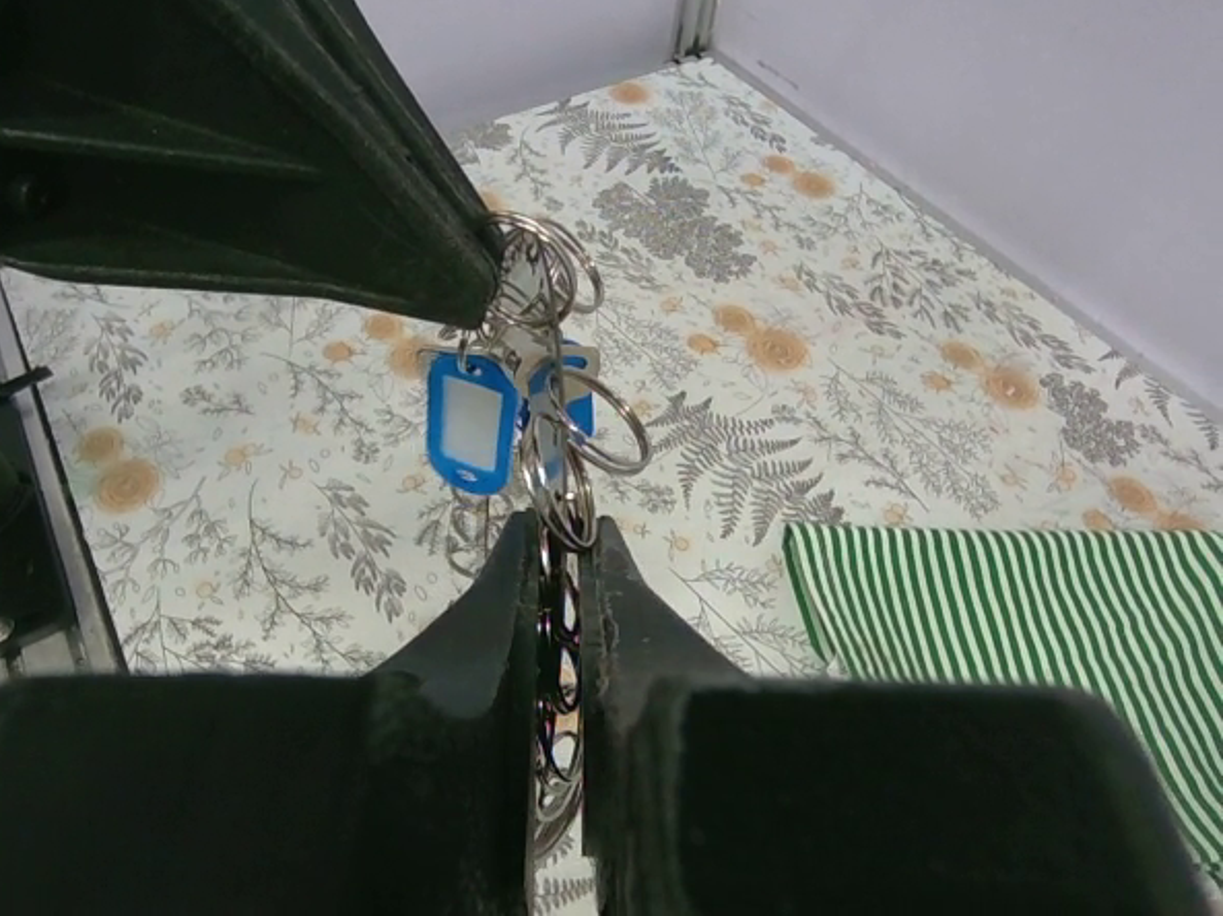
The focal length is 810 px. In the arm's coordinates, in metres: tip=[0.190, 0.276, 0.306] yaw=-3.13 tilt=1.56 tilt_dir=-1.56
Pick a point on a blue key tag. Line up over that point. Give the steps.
Blue key tag: pixel (469, 405)
Spot straight below the gripper: (566, 530)
Error right in the image ≈ -0.021 m
Error up in the image ≈ 0.030 m
Image right, in the arm's axes = (cos(yaw), sin(yaw)) = (cos(-3.13), sin(-3.13)) = (-1.000, -0.012)
Image up, in the arm's axes = (-sin(yaw), cos(yaw)) = (0.012, -1.000)
Move = error right × image right + error up × image up = -0.021 × (-1.000, -0.012) + 0.030 × (0.012, -1.000) = (0.021, -0.030) m
Goal = tip + move = (0.190, 0.276) + (0.021, -0.030) = (0.211, 0.246) m
Distance to move = √(0.021² + (-0.030)²) = 0.037 m
Lined up before moving (within 0.02 m)? 0.037 ≥ 0.02, so no
